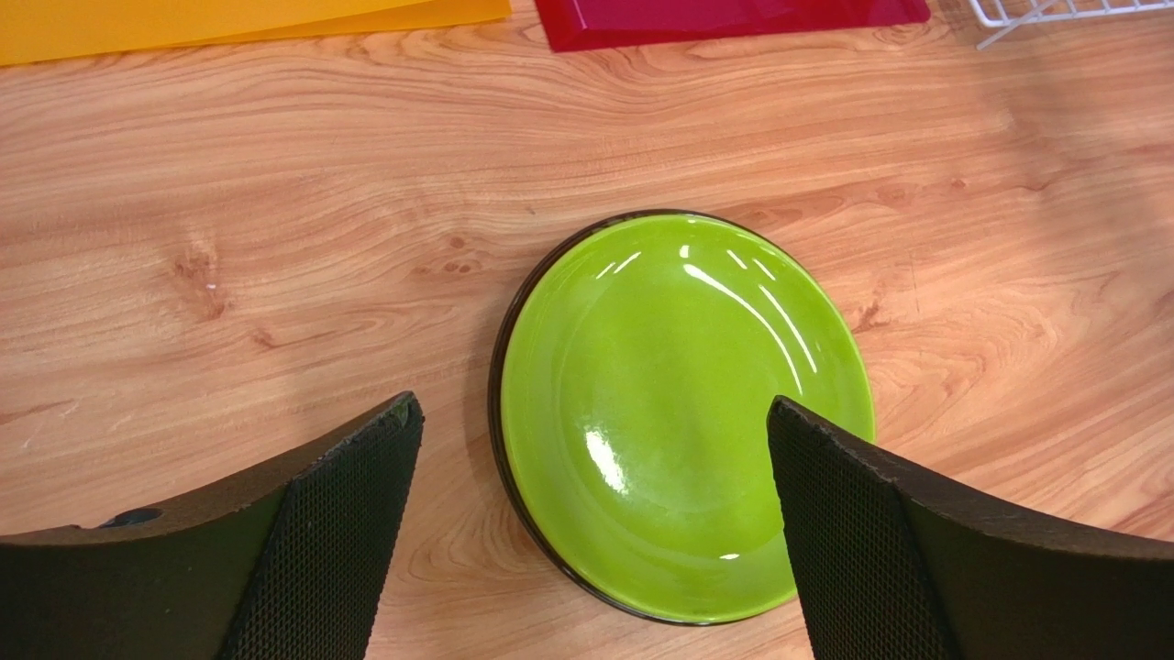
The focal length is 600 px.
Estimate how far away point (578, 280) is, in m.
0.226
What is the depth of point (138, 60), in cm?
22.0
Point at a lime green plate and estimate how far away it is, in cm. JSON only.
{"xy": [674, 324], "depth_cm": 24.4}
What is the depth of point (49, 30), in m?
0.211
